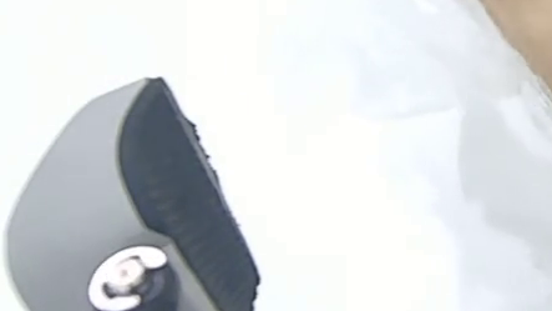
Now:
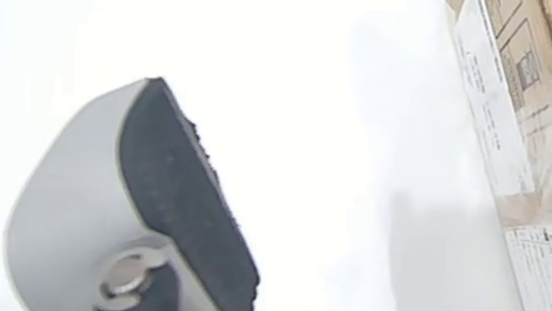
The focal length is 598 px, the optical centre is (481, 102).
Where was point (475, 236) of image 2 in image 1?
[493, 111]
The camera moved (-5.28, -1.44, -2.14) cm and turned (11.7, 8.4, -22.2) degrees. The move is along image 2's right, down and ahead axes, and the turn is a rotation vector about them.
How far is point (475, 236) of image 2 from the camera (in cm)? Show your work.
Same point in image 1: (493, 111)
Lens distortion: small
With the camera's turn undone = (493, 111) rotated by (-11.7, -8.4, 22.2) degrees = (378, 220)
Disparity in x = 378 − 475 = -97 px
Pixels from centre = 378 − 481 = -103 px
Depth = (focal length × move right − pixels from centre × move ahead) / disparity = (598 × (-5.28) − (-103) × (-2.14)) / (-97) = (-3157.44 − 220.42) / (-97) = -3377.86 / (-97) = 34.8 cm
